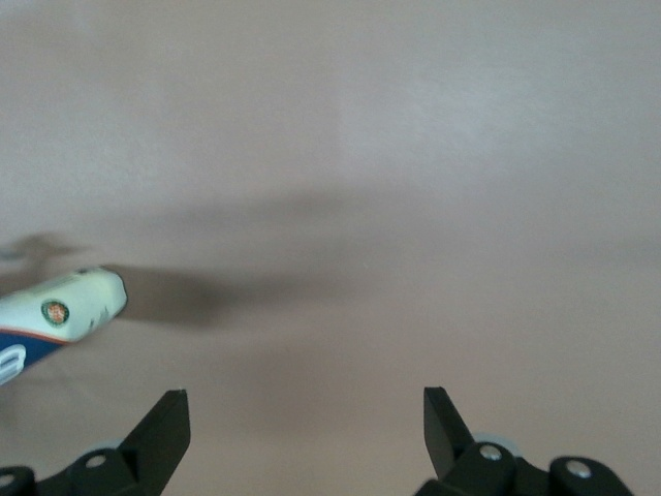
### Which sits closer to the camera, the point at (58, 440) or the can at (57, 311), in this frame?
Closer: the can at (57, 311)

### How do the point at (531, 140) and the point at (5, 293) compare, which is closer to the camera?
That's the point at (531, 140).

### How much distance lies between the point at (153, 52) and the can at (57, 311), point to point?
Looks like 0.298 m.

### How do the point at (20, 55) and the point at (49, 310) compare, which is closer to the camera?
The nearer one is the point at (49, 310).

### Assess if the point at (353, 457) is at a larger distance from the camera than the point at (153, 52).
Yes.

